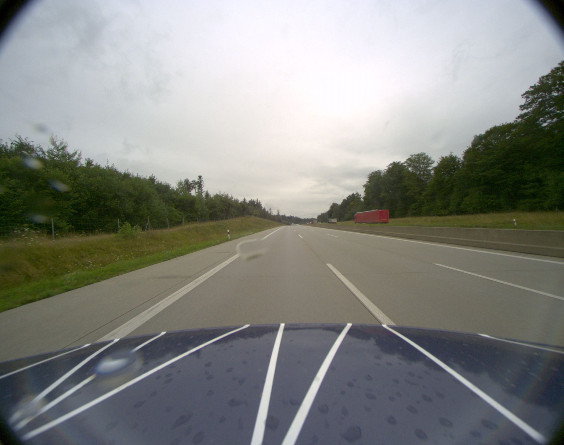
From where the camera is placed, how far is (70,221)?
23168mm

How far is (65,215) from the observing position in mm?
19583

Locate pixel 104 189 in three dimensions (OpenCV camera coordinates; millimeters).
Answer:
(-22747, -4455, 25169)

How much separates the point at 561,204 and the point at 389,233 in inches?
1428

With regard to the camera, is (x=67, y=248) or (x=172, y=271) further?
(x=67, y=248)

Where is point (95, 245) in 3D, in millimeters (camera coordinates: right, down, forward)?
(-10602, 1188, 11203)

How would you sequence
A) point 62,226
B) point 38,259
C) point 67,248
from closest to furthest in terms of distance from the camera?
point 38,259
point 67,248
point 62,226

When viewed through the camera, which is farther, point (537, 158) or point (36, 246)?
point (537, 158)

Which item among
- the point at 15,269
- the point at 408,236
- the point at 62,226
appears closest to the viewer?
the point at 15,269

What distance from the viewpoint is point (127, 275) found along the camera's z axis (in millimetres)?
6795

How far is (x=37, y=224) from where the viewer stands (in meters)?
16.7

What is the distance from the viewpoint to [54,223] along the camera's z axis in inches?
687

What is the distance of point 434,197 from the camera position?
204 feet

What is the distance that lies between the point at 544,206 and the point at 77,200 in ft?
228

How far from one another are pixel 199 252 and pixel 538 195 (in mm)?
54574

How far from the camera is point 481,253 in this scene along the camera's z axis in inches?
351

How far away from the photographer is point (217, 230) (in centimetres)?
3009

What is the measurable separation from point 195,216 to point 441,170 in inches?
2757

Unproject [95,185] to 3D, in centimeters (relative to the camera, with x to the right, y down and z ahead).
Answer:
(-2341, -495, 2471)

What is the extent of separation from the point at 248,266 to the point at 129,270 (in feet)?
14.8

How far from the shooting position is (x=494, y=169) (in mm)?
41179

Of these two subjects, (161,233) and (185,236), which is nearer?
(161,233)

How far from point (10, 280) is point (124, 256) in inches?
178
